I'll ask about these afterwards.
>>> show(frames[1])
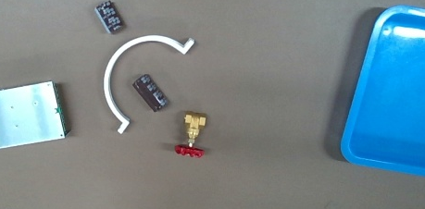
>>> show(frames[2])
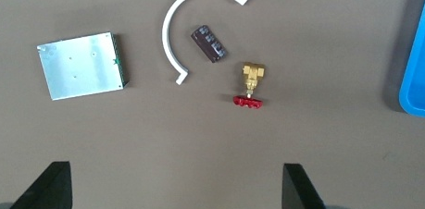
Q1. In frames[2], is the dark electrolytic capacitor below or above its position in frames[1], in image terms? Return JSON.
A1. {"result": "above"}

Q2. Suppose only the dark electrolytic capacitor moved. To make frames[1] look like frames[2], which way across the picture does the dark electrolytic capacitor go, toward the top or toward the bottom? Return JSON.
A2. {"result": "toward the top"}

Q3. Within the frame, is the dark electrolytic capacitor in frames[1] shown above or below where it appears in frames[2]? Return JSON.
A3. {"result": "below"}

